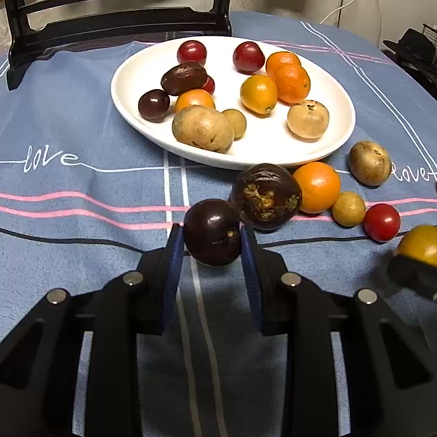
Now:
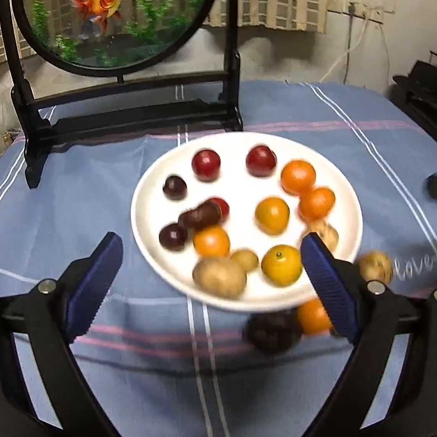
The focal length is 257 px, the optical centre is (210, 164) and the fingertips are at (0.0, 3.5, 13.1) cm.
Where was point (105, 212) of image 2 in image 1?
[85, 94]
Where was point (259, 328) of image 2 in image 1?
[249, 184]
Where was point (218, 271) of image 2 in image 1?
[202, 115]
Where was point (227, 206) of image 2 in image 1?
[212, 82]
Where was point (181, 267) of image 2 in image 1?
[160, 133]
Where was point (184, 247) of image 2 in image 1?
[164, 118]
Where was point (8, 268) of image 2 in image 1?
out of view
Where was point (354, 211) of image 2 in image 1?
[345, 102]
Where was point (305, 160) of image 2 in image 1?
[293, 55]
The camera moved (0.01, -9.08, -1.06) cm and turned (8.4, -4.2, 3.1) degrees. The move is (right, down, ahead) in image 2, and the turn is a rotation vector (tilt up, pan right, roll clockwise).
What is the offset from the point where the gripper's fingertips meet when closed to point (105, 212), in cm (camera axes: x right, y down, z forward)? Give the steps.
In image 1: (85, 94)
Lens distortion: too large to triangulate
Estimated depth ≈ 29.3 cm
Right of the camera ≈ -12.9 cm
Down from the camera ≈ 5.8 cm
From the fingertips = (right, down, depth) - fingertips = (-12.9, 5.8, 29.3) - (0.0, 3.5, 13.1) = (-12.9, 2.3, 16.2) cm
Would the fingertips close on that exact spot? no
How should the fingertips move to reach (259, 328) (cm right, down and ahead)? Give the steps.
In image 1: (249, 184)
Lens distortion: too large to triangulate
Estimated depth ≈ 16.2 cm
Right of the camera ≈ 3.7 cm
Down from the camera ≈ 12.3 cm
From the fingertips = (right, down, depth) - fingertips = (3.7, 12.3, 16.2) - (0.0, 3.5, 13.1) = (3.7, 8.8, 3.1) cm
Would the fingertips close on that exact spot? no
